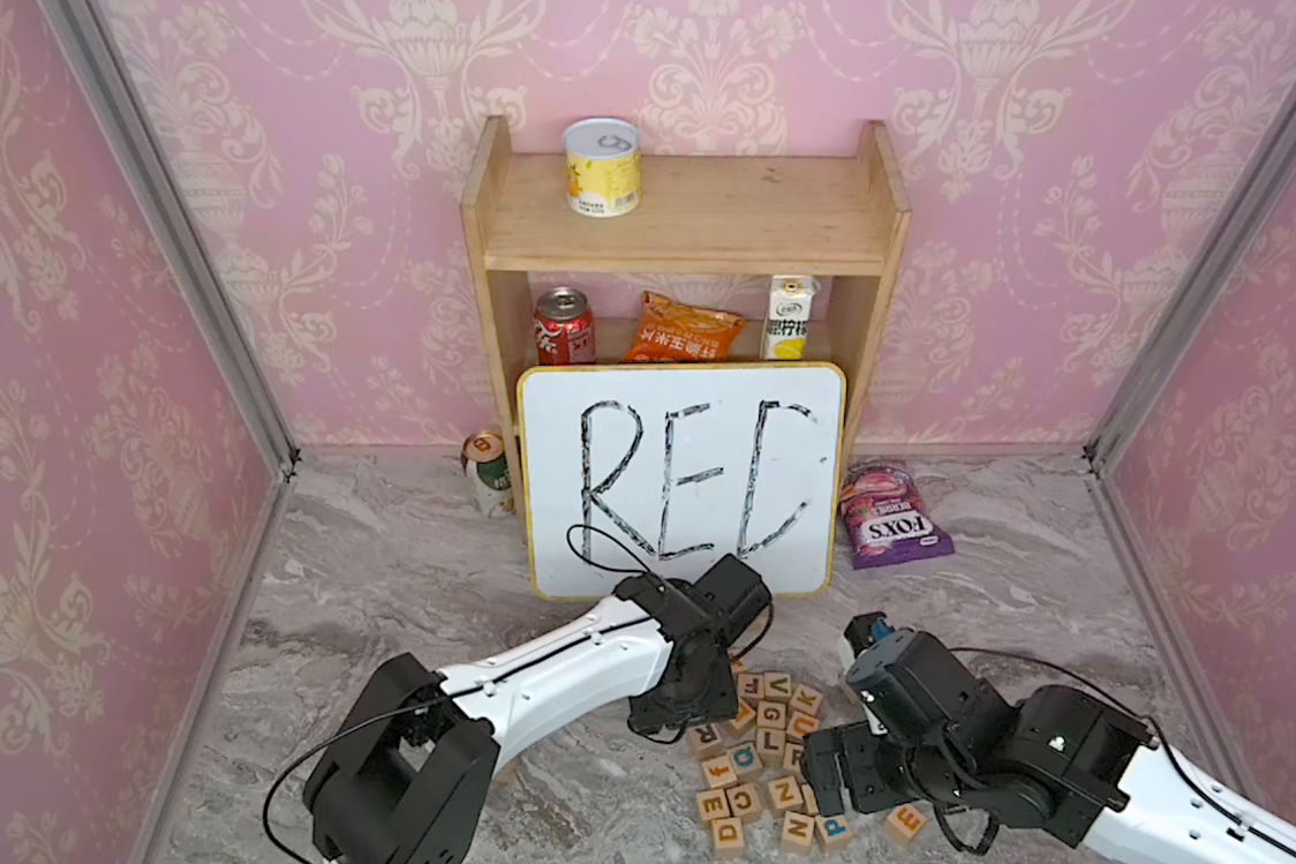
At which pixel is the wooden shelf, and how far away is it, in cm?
(844, 219), 84.2 cm
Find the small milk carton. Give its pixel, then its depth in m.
(791, 300), 0.896 m
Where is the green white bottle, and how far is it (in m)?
(486, 458), 1.073 m
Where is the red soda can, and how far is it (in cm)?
(563, 317), 90.8 cm
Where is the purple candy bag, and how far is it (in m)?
(888, 519), 1.108 m
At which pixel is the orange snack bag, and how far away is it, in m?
(665, 330), 0.995 m
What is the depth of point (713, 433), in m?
0.924
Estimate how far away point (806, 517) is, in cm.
97.3
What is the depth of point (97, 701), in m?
0.862
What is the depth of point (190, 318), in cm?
104.0
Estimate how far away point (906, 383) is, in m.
1.176
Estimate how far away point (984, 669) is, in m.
1.006
